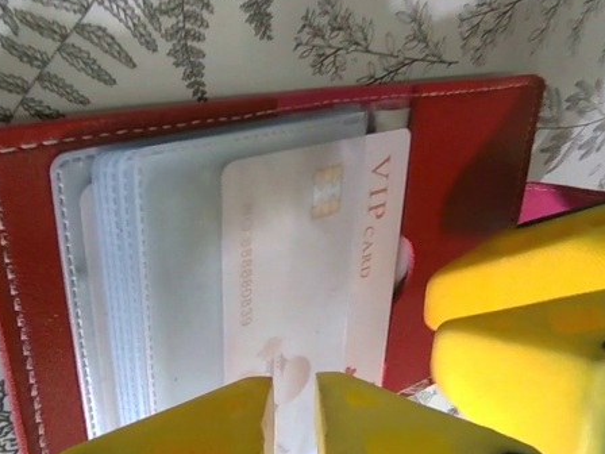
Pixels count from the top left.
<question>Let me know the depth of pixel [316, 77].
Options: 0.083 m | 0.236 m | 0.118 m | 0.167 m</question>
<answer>0.118 m</answer>
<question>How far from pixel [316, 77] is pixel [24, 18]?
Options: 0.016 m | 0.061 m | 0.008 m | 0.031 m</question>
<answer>0.061 m</answer>
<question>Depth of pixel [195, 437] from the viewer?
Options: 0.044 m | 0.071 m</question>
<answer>0.071 m</answer>
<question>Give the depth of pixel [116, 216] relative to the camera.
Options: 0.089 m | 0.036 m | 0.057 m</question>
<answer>0.089 m</answer>
